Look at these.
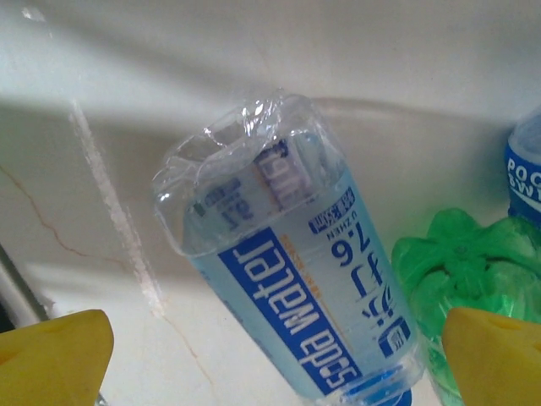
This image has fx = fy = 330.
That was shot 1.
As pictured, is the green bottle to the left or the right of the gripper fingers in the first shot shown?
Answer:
Right.
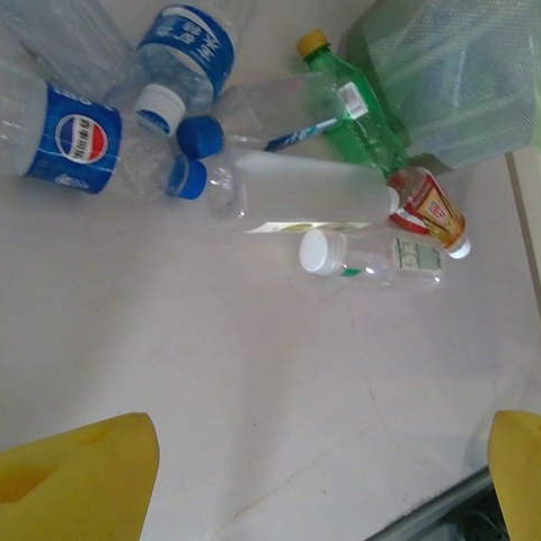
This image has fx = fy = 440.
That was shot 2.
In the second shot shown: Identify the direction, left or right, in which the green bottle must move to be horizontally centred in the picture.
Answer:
Left.
